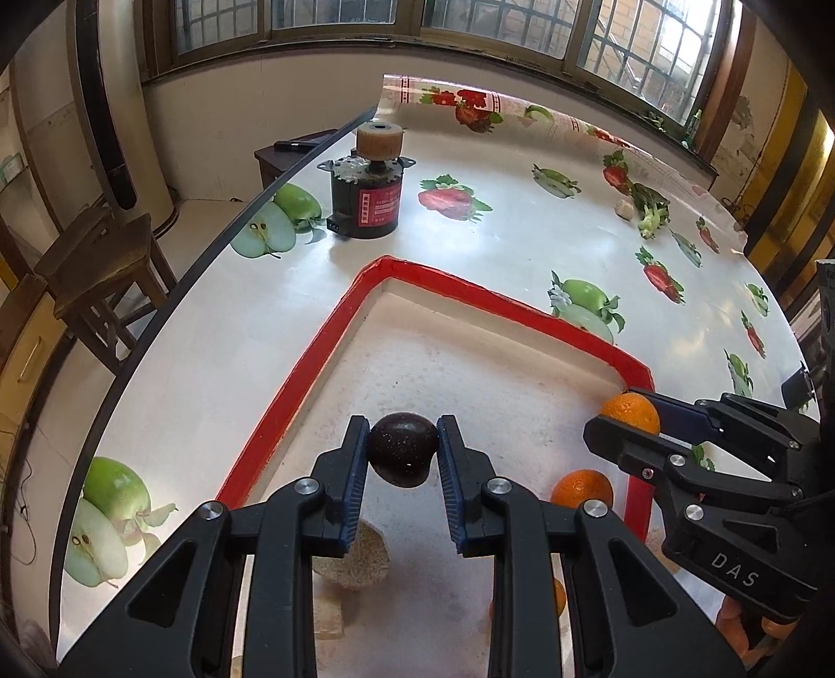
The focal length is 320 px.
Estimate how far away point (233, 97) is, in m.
0.998
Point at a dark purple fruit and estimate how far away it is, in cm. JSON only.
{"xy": [404, 438], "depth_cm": 10.8}
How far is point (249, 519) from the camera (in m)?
0.069
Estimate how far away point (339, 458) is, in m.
0.094
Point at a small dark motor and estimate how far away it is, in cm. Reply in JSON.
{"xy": [366, 180], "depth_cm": 21.4}
